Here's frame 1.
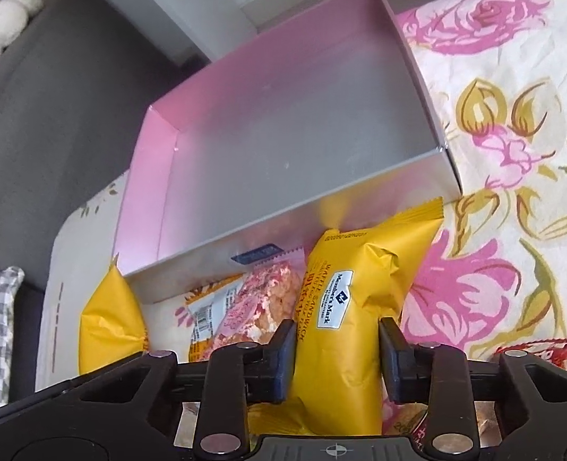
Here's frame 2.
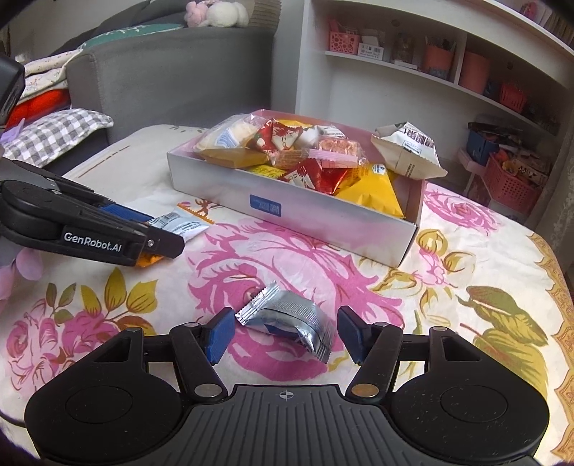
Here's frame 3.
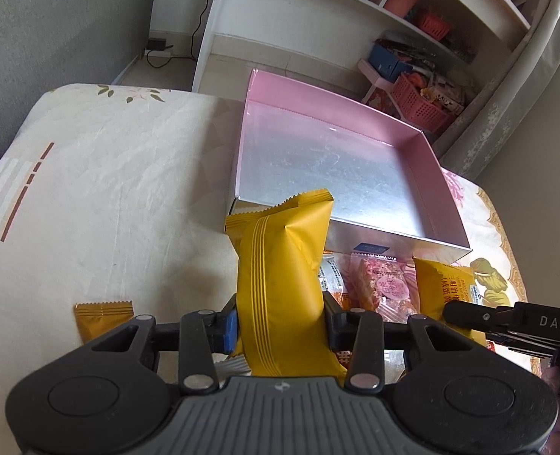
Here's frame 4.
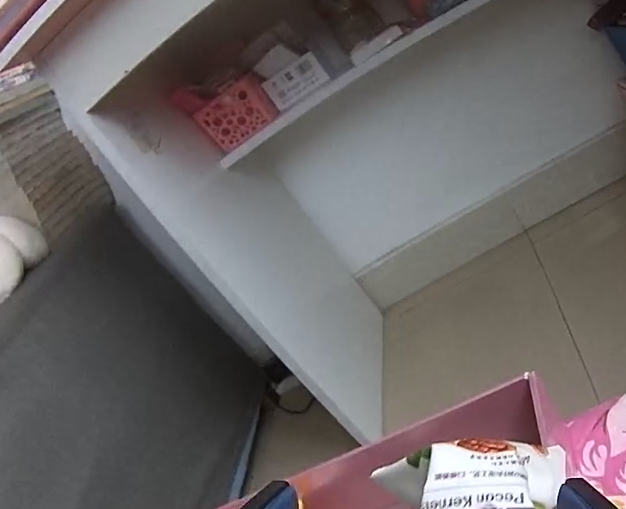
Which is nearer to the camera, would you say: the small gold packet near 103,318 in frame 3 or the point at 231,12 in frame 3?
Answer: small gold packet near 103,318 in frame 3
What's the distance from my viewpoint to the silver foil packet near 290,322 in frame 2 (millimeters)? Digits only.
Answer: 146
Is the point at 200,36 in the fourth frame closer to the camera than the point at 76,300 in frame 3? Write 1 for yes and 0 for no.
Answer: 0
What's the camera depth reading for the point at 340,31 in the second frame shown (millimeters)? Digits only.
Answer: 702
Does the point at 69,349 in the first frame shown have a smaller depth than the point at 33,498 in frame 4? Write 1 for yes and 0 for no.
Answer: 1
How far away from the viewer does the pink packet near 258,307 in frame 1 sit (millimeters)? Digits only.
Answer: 196
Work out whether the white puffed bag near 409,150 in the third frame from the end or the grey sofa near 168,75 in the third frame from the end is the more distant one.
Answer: grey sofa
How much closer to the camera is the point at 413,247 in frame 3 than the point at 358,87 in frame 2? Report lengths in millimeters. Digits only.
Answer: 728
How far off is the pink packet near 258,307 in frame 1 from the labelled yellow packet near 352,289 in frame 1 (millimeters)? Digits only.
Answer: 83
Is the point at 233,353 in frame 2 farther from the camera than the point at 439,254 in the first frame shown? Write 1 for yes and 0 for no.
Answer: 0
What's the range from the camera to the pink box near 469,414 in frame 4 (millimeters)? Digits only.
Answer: 272
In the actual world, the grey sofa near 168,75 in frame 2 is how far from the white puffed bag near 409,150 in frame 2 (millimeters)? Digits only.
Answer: 620
